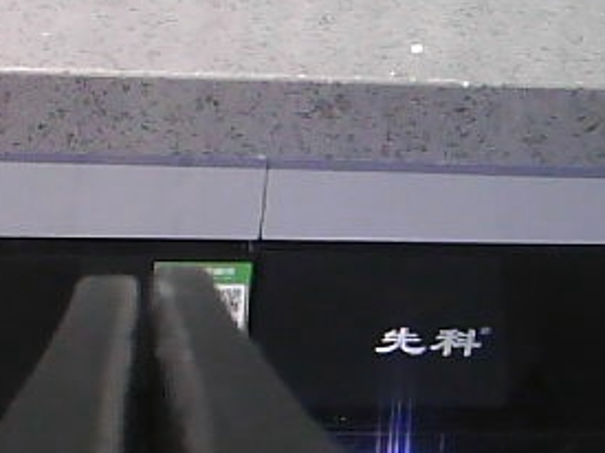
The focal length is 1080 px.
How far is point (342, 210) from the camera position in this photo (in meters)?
0.50

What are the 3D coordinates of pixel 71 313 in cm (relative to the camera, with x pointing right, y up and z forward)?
(-2.2, -0.8, 10.4)

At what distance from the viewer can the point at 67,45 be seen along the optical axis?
455 mm

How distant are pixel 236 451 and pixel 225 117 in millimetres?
375

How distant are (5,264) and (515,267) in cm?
23.4

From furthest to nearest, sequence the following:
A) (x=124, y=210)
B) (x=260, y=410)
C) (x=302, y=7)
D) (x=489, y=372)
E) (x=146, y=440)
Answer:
(x=489, y=372) > (x=302, y=7) > (x=124, y=210) > (x=146, y=440) > (x=260, y=410)

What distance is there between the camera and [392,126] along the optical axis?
469 millimetres

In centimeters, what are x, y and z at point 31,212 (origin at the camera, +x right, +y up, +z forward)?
(-11.8, 0.5, 47.8)

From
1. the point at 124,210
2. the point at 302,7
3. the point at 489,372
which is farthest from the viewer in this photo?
the point at 489,372

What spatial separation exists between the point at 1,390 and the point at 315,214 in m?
0.17

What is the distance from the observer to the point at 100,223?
48.7cm

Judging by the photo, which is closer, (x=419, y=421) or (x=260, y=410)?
(x=260, y=410)

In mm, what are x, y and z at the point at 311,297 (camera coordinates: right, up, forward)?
(3, -33, 529)

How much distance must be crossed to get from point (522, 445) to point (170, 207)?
230 millimetres

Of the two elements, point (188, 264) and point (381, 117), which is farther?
point (188, 264)

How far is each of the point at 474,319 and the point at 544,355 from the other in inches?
1.67

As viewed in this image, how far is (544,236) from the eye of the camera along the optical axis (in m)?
0.53

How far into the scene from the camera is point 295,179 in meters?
0.49

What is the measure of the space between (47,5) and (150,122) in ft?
0.29

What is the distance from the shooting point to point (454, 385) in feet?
1.88

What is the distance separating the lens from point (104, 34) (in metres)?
0.47

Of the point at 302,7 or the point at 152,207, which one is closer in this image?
the point at 152,207

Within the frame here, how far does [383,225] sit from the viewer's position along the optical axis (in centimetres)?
51.2
